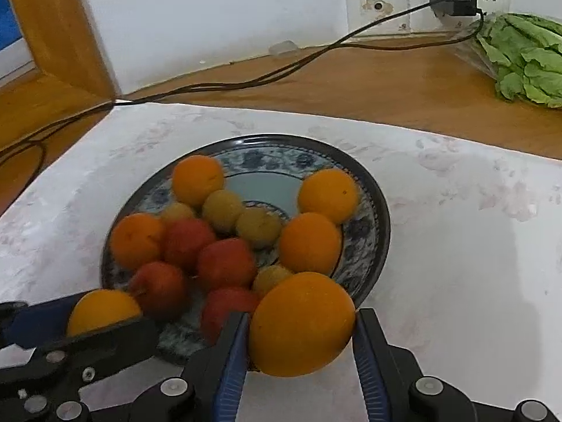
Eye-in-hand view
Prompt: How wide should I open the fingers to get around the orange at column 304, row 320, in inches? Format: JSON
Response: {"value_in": 1.5}

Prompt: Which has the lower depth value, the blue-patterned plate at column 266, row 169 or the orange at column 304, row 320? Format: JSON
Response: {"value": "orange"}

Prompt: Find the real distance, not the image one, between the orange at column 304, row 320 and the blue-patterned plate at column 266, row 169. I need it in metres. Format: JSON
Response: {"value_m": 0.166}

